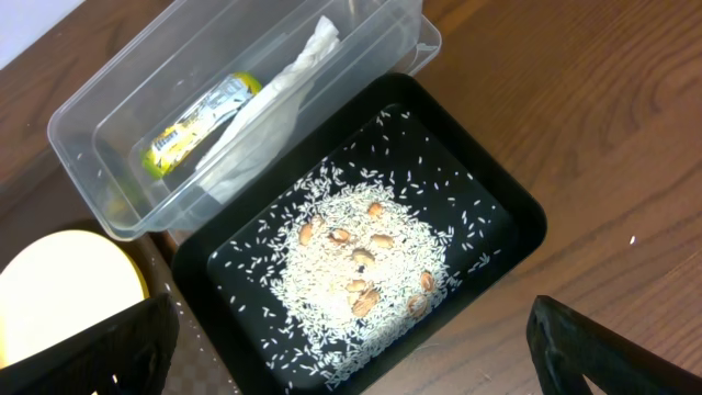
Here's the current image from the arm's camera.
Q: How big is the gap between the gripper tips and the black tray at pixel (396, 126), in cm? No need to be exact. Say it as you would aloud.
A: Twenty-six centimetres.
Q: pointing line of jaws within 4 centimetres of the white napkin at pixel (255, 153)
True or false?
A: False.
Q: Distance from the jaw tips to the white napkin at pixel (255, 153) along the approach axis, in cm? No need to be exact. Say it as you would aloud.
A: Twenty-two centimetres.
